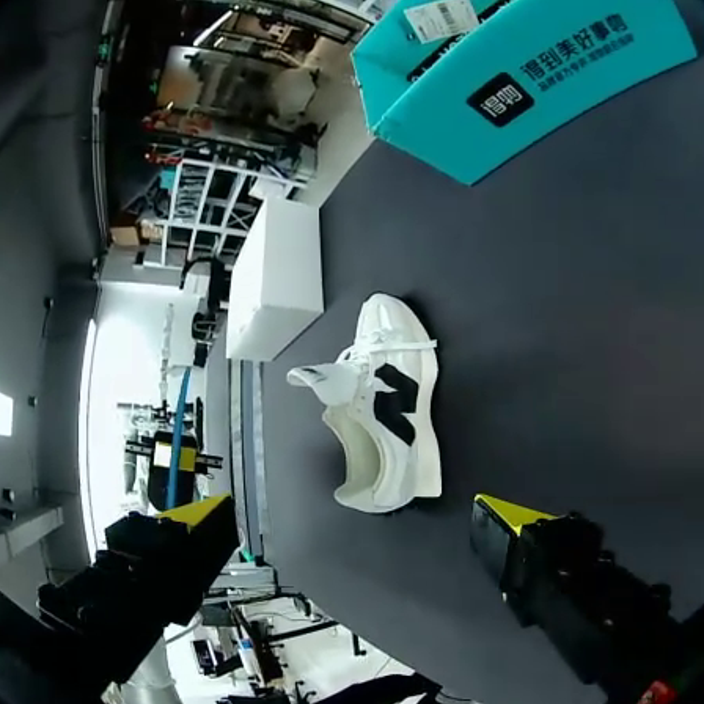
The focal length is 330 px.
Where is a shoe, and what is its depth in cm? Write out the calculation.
Position in the image: (374, 390)
Edge pixels: (354, 342), (417, 497)
Apparent size = √((417 − 354)² + (497 − 342)²) = 167 px
Actual size ≈ 20.8 cm
Depth = focal length × actual size / apparent size = 330 × 20.8 / 167 = 41.1 cm
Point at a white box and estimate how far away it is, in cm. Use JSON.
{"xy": [277, 299], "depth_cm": 63.7}
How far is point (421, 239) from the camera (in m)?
0.438
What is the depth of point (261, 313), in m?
0.658
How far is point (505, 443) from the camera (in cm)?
31.5
